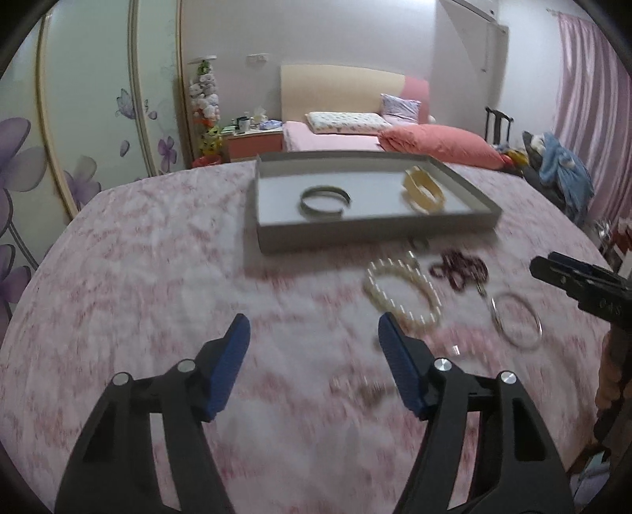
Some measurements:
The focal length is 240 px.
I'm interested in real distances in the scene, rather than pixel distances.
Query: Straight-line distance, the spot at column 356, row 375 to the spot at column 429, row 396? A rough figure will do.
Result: About 9 centimetres
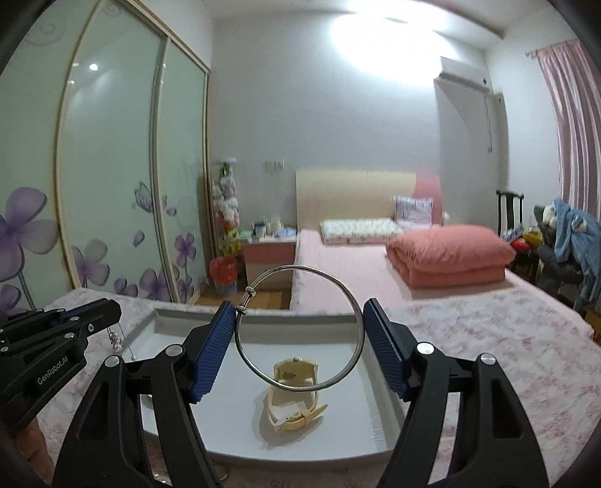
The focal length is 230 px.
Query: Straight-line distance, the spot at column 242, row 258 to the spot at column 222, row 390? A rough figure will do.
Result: About 191 centimetres
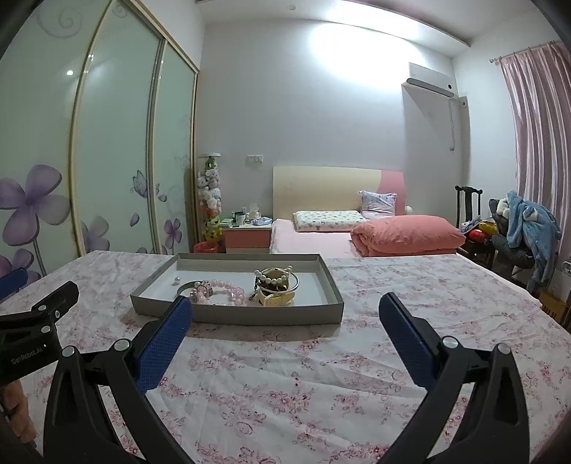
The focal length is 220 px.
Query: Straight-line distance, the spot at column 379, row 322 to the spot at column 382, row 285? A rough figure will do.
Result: About 13 centimetres
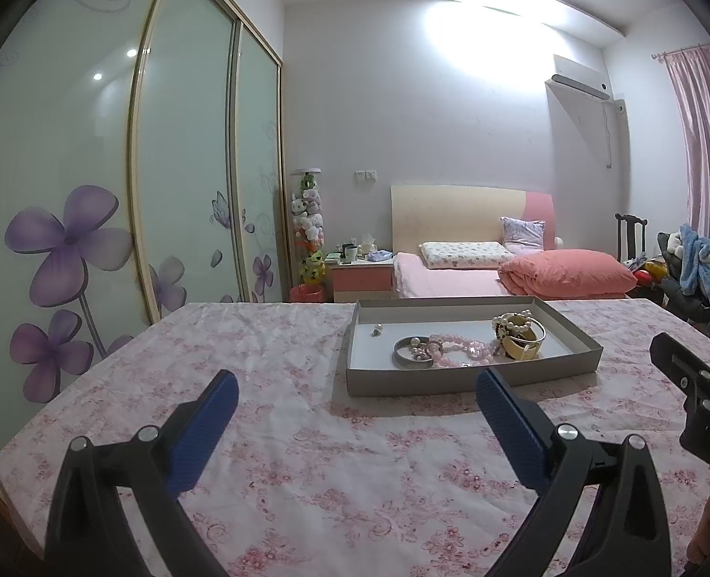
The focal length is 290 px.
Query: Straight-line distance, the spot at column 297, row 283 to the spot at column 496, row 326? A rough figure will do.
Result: About 217 centimetres
